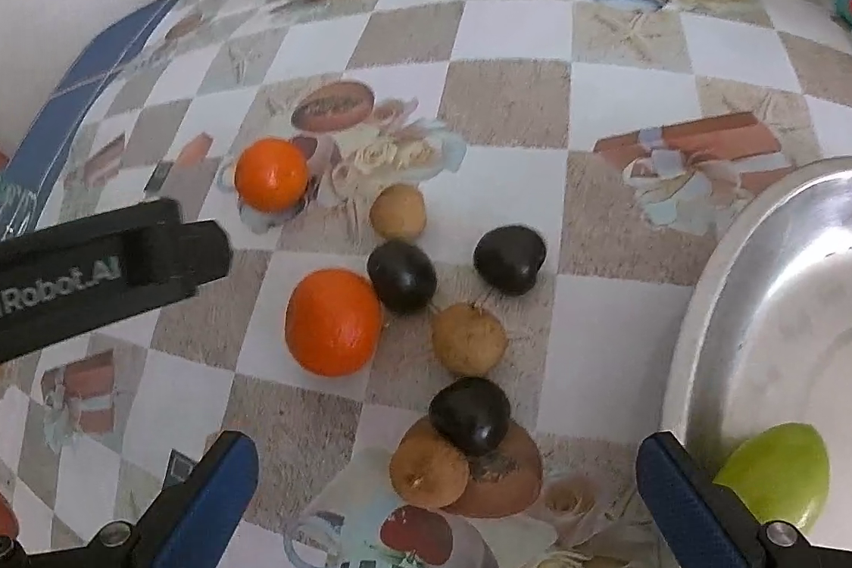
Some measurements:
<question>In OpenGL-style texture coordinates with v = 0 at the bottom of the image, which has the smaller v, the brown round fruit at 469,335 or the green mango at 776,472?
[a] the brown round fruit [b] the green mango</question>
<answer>[b] the green mango</answer>
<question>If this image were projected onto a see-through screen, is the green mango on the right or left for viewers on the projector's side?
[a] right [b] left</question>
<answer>[a] right</answer>
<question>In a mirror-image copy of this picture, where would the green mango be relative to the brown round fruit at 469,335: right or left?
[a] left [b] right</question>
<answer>[a] left</answer>
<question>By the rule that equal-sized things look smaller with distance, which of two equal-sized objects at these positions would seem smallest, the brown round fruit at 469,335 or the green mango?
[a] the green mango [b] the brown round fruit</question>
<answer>[b] the brown round fruit</answer>
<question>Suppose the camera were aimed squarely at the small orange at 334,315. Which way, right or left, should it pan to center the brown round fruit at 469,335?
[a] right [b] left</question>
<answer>[a] right</answer>
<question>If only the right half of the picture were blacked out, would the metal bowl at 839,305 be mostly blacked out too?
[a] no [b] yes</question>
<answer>[b] yes</answer>
